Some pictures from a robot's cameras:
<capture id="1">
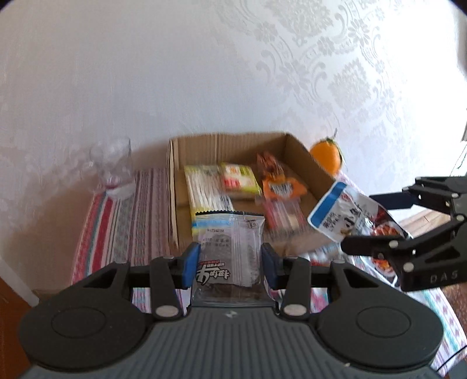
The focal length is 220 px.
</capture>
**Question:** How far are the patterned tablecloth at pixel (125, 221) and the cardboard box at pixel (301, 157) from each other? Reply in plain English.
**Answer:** Looks like 34.3 centimetres.

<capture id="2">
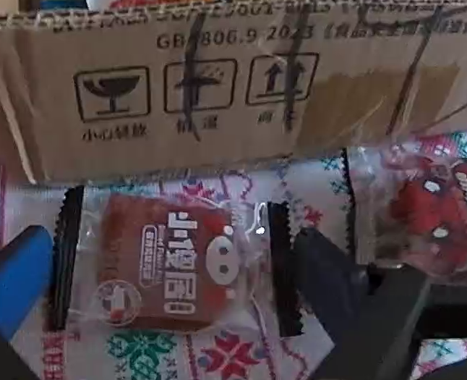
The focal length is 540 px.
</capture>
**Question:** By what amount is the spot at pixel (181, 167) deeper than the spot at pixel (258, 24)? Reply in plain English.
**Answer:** Roughly 4.2 centimetres.

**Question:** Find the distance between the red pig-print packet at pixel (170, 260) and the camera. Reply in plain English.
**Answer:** The camera is 15.8 centimetres from the red pig-print packet at pixel (170, 260).

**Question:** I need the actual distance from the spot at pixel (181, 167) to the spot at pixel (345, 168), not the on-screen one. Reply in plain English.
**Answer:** ~6.0 centimetres

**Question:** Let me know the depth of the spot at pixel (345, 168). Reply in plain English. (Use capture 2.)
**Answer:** 19.3 centimetres, roughly.

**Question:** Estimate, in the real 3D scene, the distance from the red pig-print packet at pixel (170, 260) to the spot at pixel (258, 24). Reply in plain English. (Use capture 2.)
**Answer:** 7.2 centimetres or so.

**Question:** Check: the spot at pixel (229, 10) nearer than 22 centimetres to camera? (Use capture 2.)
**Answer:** Yes

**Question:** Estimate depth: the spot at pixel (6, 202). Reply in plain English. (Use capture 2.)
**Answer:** About 17.2 centimetres from the camera.

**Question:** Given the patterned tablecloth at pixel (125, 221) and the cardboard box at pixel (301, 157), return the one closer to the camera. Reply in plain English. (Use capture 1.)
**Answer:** The nearer one is the patterned tablecloth.

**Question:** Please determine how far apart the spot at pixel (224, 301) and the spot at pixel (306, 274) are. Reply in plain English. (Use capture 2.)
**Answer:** I get 3.0 centimetres.

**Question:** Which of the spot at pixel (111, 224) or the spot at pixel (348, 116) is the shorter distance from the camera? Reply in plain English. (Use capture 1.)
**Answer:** Going with the spot at pixel (111, 224).

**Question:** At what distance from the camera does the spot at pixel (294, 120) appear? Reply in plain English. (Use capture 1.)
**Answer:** 46.2 centimetres, roughly.

